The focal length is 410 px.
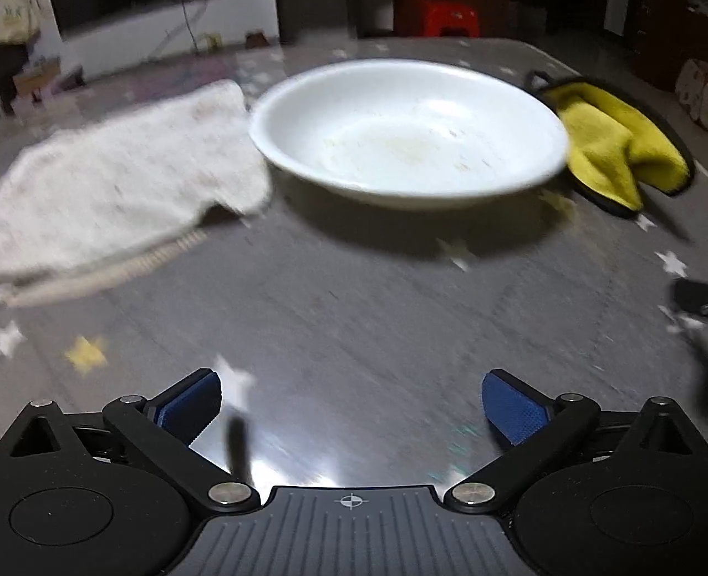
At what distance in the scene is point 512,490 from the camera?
0.06 m

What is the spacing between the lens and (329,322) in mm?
200

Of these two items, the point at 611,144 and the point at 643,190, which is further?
the point at 643,190

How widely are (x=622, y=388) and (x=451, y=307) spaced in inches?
3.85

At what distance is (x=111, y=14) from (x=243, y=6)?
784 mm

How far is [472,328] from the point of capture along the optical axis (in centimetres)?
19.4

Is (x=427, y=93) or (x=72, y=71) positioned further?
(x=72, y=71)

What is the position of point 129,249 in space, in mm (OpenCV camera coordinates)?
(-147, -24, 242)

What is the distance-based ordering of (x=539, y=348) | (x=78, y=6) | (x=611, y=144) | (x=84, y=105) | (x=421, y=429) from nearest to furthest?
(x=421, y=429)
(x=539, y=348)
(x=611, y=144)
(x=84, y=105)
(x=78, y=6)

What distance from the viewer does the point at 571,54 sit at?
2.92m

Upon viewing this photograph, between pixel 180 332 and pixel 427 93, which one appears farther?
pixel 427 93

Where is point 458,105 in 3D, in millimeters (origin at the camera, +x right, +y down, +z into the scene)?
(93, -162, 336)

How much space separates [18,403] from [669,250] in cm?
41.7

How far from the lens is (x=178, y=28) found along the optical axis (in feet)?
6.09

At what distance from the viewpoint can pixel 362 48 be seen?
1.741 ft

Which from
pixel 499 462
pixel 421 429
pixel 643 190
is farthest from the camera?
pixel 643 190

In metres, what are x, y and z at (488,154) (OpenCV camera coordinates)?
(0.104, -0.102, 0.297)

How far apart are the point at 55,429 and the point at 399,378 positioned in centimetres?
13.8

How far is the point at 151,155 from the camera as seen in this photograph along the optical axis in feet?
1.10

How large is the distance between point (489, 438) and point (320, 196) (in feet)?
0.60

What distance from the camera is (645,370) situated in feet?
0.56

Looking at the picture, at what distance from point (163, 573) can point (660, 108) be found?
348.1cm

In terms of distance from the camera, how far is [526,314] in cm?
19.9
